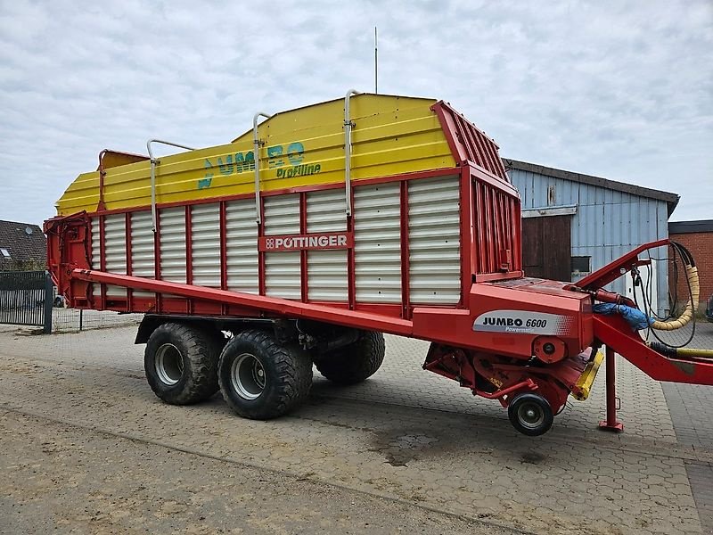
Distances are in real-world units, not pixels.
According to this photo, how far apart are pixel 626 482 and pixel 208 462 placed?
11.1 feet

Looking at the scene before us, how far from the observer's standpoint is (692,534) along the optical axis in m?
3.52

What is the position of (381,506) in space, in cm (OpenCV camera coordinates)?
(17, 167, 392)

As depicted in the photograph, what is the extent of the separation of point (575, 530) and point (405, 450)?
1798mm

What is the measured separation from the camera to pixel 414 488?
14.0ft

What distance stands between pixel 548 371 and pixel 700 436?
1927mm

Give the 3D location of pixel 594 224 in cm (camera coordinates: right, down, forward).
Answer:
(636, -116, 1506)

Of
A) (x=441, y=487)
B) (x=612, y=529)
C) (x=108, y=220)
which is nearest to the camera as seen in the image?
(x=612, y=529)

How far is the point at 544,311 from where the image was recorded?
4.64 m

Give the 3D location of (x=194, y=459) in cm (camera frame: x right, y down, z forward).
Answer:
(-141, 168, 491)

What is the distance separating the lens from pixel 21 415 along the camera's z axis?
650 centimetres

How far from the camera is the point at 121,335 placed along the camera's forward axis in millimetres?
14289

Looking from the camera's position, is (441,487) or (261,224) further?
(261,224)

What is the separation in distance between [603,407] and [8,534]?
5897mm

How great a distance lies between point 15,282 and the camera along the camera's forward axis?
15648 millimetres

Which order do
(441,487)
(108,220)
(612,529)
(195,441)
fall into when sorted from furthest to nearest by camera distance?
(108,220) > (195,441) > (441,487) > (612,529)

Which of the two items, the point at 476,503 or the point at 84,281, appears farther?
the point at 84,281

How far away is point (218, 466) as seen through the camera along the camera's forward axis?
186 inches

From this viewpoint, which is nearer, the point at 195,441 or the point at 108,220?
the point at 195,441

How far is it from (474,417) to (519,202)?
2.62 metres

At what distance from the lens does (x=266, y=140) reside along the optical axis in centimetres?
621

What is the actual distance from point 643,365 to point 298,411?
11.9 ft

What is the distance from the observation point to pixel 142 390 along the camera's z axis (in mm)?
7719
